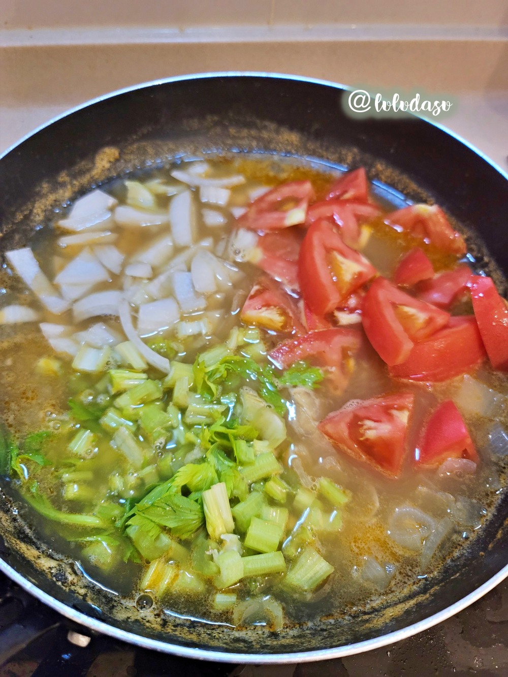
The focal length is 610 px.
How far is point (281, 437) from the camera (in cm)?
28.8
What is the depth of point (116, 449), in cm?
28.9
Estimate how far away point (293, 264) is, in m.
0.35
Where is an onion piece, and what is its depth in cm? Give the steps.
Pixel: (206, 181)
Edge pixels: (171, 175), (244, 183)
Span in pixels = √((244 − 171)² + (183 − 175)²) = 73 px
Actual span ≈ 4.7 cm
Distance = focal length × actual span ÷ span in pixels = 610 × 4.7 ÷ 73 = 39.3 cm
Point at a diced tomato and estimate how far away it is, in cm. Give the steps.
Pixel: (373, 430)
Edge pixels: (318, 428), (406, 432)
Span in pixels = √((406 − 318)² + (432 − 428)²) = 88 px
Actual span ≈ 4.2 cm
Distance = focal length × actual span ÷ span in pixels = 610 × 4.2 ÷ 88 = 29.1 cm
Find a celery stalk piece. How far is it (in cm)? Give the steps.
Pixel: (217, 511)
Edge pixels: (215, 484), (219, 538)
Span in pixels = √((219 − 215)² + (538 − 484)²) = 54 px
Actual span ≈ 2.3 cm
Distance = focal length × actual span ÷ span in pixels = 610 × 2.3 ÷ 54 = 26.0 cm
